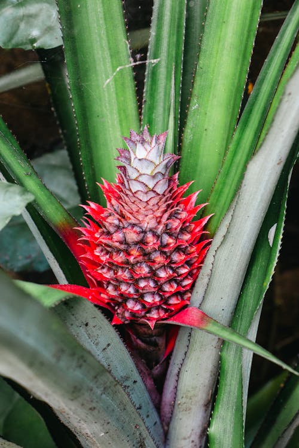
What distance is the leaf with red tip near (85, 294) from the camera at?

53.0 centimeters.

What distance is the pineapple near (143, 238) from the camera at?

51.9 centimeters.

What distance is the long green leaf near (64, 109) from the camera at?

67.0 centimeters.

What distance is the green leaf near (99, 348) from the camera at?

49.8 centimeters.

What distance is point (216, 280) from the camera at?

50.0 centimeters.

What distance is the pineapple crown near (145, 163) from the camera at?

51.4 centimeters.

